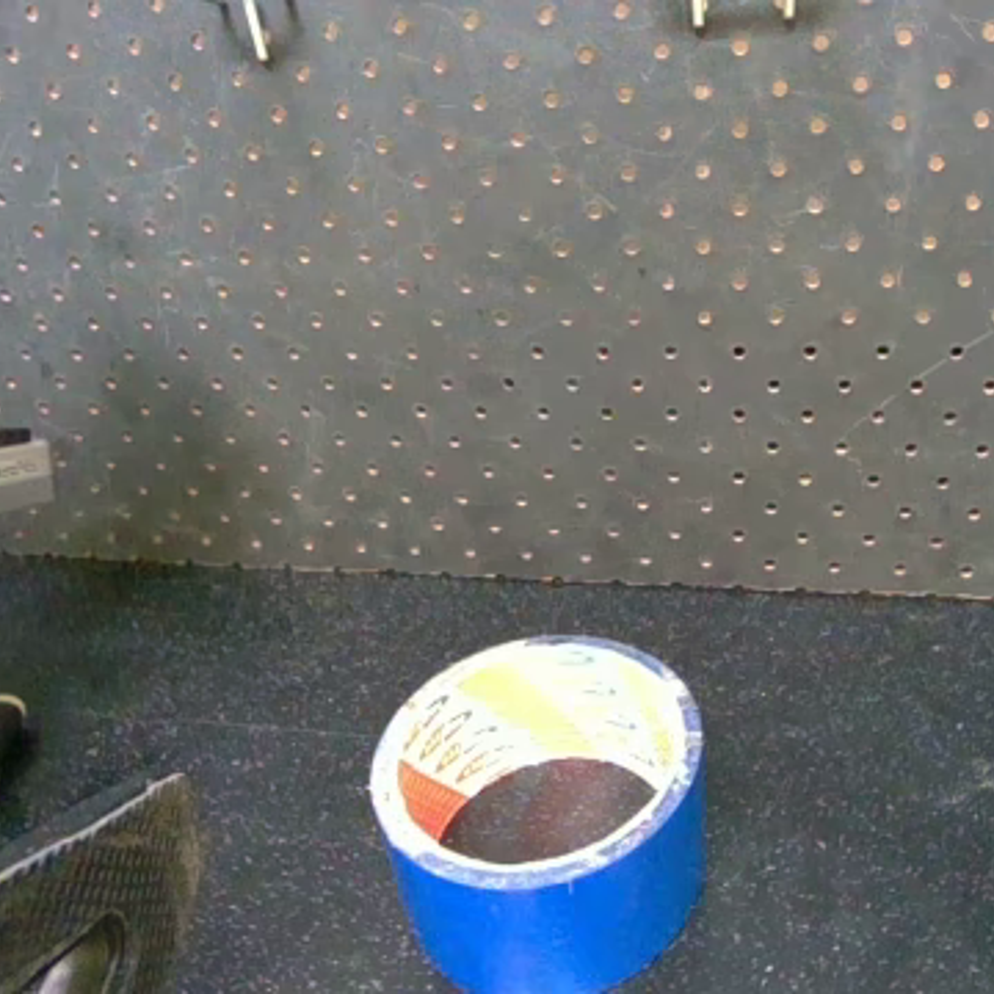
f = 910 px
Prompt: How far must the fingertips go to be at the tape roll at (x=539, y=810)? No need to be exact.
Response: 8 in.

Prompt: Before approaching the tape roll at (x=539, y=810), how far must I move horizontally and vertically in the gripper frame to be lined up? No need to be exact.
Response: Left 1 in, then down 6 in.

